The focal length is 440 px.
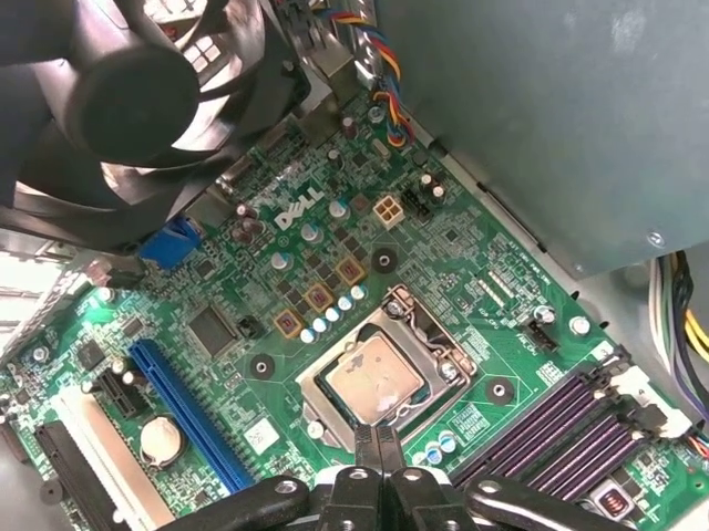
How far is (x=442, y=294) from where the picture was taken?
0.639 feet

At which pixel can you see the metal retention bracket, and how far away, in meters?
(443, 333), 0.190 meters

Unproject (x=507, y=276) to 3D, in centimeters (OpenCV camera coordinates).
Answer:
(6.7, 0.2, 19.2)

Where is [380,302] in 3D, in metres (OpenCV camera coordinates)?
(0.012, 0.014, 0.196)

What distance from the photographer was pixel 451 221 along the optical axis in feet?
0.650

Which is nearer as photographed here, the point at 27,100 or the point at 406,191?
the point at 27,100

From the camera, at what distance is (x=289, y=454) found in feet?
0.642

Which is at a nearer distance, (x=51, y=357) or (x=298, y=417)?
(x=298, y=417)

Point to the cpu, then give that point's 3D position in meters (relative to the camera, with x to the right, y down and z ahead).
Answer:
(376,382), at (0.009, 0.048, 0.188)

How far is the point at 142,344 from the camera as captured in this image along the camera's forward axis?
0.202 m

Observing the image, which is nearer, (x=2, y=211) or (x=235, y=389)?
(x=2, y=211)

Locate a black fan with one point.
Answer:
(123, 100)

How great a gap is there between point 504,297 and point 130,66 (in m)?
0.160

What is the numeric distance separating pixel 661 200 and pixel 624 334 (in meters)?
0.102

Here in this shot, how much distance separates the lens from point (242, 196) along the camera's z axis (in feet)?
0.702

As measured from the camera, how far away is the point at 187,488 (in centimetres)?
20.0

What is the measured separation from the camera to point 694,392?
0.169 meters

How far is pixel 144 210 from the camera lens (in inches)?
6.11

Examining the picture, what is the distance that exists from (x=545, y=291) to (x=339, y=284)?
0.297 feet

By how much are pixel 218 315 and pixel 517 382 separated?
138 millimetres
